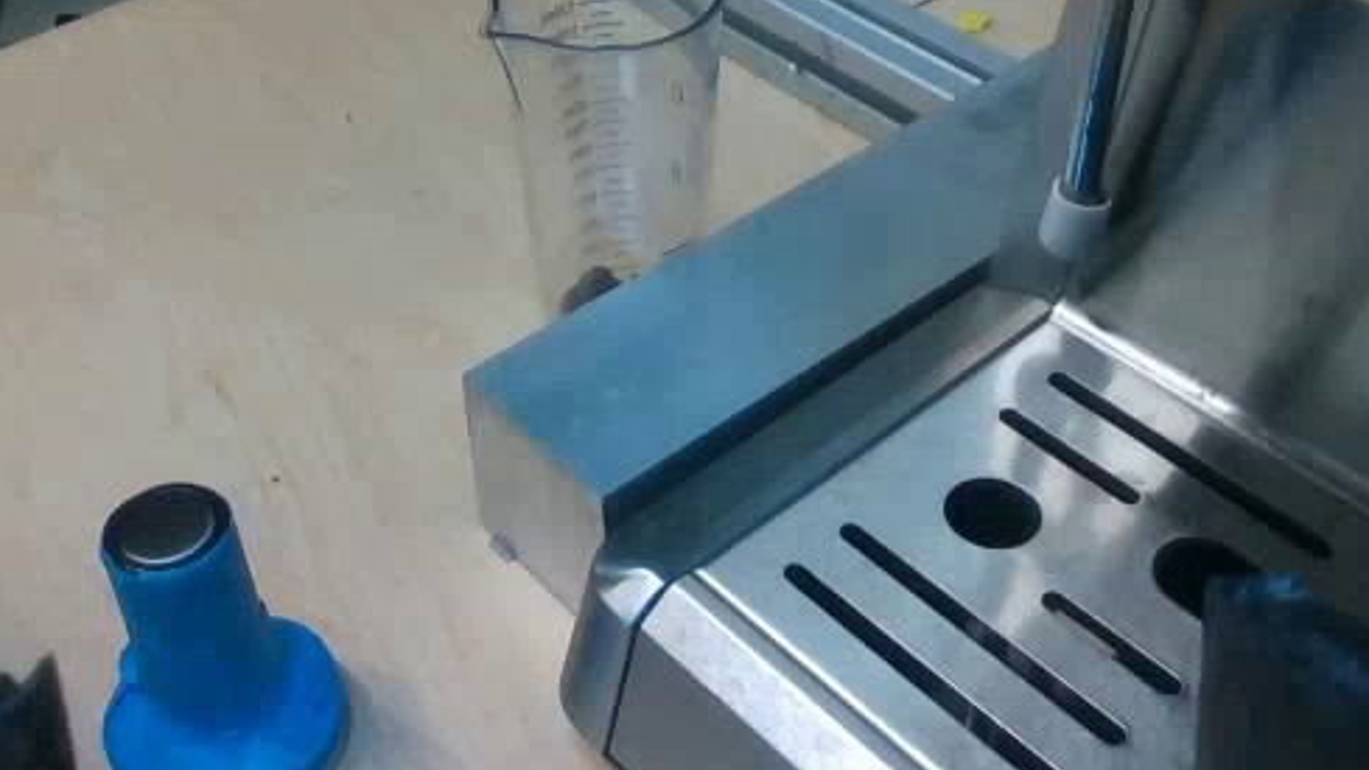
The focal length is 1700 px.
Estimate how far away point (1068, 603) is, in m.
0.320
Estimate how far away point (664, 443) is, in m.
0.362
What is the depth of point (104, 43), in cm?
58.0
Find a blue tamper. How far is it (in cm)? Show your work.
Position in the image: (211, 662)
Opposite edges: (119, 659), (331, 653)
Apparent span = √((331 - 119)² + (659 - 653)²) = 212 px
Physical span ≈ 4.4 cm
Distance from the camera = focal length × physical span / apparent span = 1700 × 4.4 / 212 = 35.3 cm
